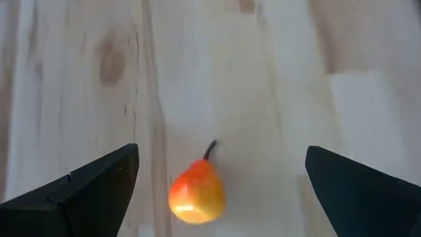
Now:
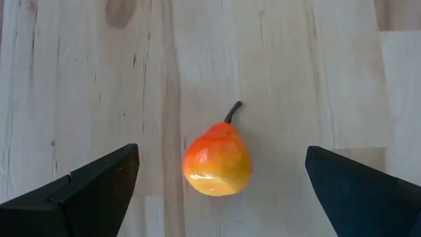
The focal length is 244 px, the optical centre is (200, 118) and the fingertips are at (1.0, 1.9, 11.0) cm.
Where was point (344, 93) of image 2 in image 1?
[303, 127]
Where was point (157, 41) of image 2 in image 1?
[144, 94]
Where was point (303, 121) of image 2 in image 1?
[271, 154]
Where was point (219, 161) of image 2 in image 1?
[198, 193]
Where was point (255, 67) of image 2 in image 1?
[226, 110]
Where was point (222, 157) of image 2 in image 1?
[201, 190]
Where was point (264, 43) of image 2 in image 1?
[232, 90]
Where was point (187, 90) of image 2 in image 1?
[171, 134]
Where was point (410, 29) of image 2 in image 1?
[354, 71]
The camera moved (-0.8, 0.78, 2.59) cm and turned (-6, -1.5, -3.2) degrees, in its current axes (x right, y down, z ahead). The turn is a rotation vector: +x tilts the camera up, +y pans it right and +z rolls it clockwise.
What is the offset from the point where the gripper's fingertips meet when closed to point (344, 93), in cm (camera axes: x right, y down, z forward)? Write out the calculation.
Match in image 1: (303, 127)
Lens distortion: small
With the camera's turn undone = (303, 127) rotated by (6, 1.5, 3.2) degrees = (311, 107)
Shift in x = 311 − 344 = -33 px
Pixels from centre = 311 − 200 = 111 px
Depth = (focal length × move right − pixels from centre × move ahead) ÷ shift = (244 × (-0.8) − 111 × 2.59) ÷ (-33) = (-195.2 − 287.49) ÷ (-33) = -482.69 ÷ (-33) = 14.6 cm
Right of the camera = (x − centre x) × depth ÷ focal length = (344 − 200) × 14.6 ÷ 244 = 8.6 cm
Down from the camera = (y − centre y) × depth ÷ focal length = (93 − 118) × 14.6 ÷ 244 = -1.5 cm
From the fingertips = (right, down, depth) − fingertips = (8.6, -1.5, 14.6) − (1.0, 1.9, 11.0) = (7.6, -3.4, 3.6) cm
Between the fingers? no
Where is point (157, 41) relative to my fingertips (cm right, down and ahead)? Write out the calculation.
Match in image 1: (144, 94)
Lens distortion: small
With the camera's turn undone = (144, 94) rotated by (6, 1.5, 3.2) degrees = (152, 65)
Shift in y = 65 − 41 = 24 px
Pixels from centre = 65 − 118 = -53 px
Depth = (focal length × move down − pixels from centre × move ahead) ÷ shift = (244 × 0.78 − (-53) × 2.59) ÷ 24 = (190.32 − (-137.27)) ÷ 24 = 327.59 ÷ 24 = 13.6 cm
Right of the camera = (x − centre x) × depth ÷ focal length = (157 − 200) × 13.6 ÷ 244 = -2.4 cm
Down from the camera = (y − centre y) × depth ÷ focal length = (41 − 118) × 13.6 ÷ 244 = -4.3 cm
From the fingertips = (right, down, depth) − fingertips = (-2.4, -4.3, 13.6) − (1.0, 1.9, 11.0) = (-3.4, -6.2, 2.6) cm
Between the fingers? no
